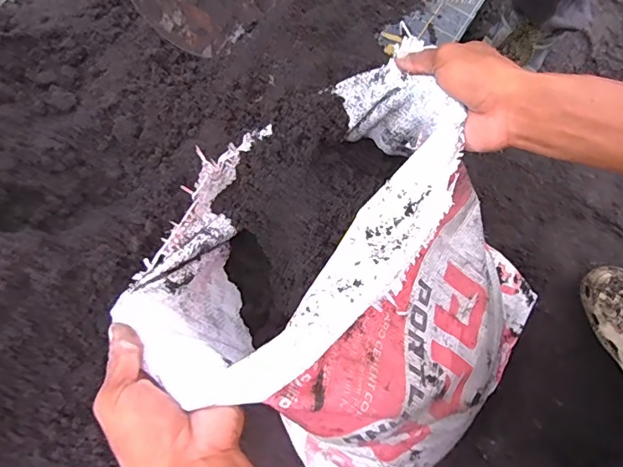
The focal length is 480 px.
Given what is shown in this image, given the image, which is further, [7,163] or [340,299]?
[7,163]

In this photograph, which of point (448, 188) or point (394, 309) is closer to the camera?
point (448, 188)

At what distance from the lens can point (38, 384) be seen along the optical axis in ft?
2.015

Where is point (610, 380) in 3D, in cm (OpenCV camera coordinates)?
(43.1, 21.1, 66.1)

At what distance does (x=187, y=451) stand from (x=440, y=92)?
31.9cm

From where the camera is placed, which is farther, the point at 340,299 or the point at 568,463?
the point at 568,463

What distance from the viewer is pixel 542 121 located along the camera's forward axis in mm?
326

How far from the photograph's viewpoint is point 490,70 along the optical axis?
0.332 meters

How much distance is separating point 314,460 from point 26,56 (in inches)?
28.08

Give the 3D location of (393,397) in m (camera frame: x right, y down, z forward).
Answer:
(0.075, 0.144, 0.430)

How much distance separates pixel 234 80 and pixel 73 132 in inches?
9.16

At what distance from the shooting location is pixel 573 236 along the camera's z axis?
27.71 inches

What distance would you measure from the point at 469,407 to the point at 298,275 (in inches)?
9.33

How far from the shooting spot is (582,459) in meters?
0.650

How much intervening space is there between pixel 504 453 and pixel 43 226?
70.8 centimetres

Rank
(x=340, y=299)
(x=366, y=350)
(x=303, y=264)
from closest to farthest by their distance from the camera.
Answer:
(x=340, y=299), (x=366, y=350), (x=303, y=264)

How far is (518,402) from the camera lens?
687 mm

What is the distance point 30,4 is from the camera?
81.2 cm

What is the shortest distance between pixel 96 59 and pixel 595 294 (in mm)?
830

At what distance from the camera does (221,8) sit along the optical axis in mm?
530

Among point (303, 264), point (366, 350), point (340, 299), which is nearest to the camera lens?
point (340, 299)

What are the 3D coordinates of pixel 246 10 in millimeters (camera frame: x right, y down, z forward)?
(-75, -261, 546)

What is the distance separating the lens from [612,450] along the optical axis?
0.643m
